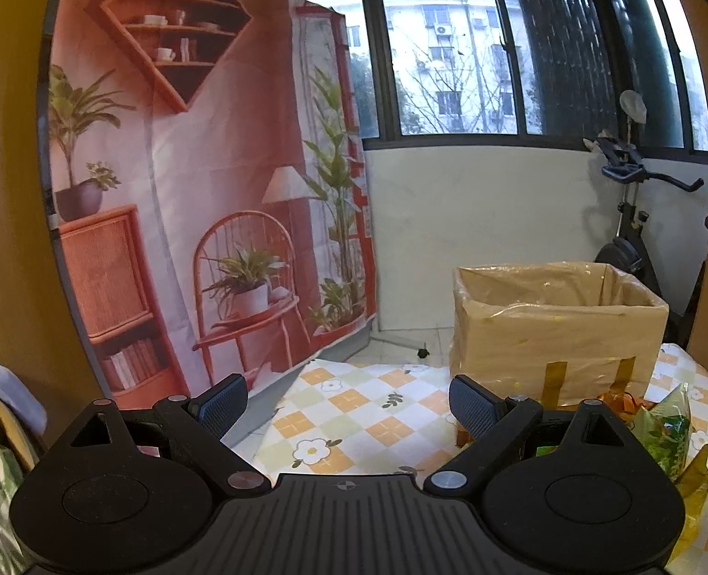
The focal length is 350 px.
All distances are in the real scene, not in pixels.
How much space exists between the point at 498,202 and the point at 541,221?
260mm

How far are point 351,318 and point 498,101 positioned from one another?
1.407m

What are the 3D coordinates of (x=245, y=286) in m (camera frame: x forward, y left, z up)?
(1.048, 0.340, 0.003)

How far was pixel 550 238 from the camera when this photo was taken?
1.621 metres

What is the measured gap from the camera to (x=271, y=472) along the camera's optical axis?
16.68 inches

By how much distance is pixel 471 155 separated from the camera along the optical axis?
1569 mm

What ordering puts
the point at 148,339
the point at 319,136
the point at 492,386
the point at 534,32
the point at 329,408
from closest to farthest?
1. the point at 492,386
2. the point at 329,408
3. the point at 148,339
4. the point at 319,136
5. the point at 534,32

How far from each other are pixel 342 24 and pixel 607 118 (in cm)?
158.6

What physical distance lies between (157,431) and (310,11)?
1553mm

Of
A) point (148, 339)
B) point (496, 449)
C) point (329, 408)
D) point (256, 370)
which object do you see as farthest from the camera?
point (256, 370)

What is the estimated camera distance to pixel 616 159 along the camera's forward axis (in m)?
1.111

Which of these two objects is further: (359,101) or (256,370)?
(359,101)

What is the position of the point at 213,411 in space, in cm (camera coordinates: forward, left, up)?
(10.0, 4.5, -4.0)

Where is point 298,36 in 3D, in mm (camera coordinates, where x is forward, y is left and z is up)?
(1059, 210, 971)

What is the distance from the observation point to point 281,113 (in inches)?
42.01

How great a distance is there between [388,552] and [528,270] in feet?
1.822

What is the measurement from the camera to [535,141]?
1.558 meters

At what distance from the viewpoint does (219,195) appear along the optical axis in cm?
93.0

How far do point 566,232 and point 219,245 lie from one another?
167.7 centimetres

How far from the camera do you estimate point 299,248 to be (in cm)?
122.3

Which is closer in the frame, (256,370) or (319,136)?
(256,370)

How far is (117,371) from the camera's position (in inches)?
27.82

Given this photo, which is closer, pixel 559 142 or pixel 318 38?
pixel 318 38
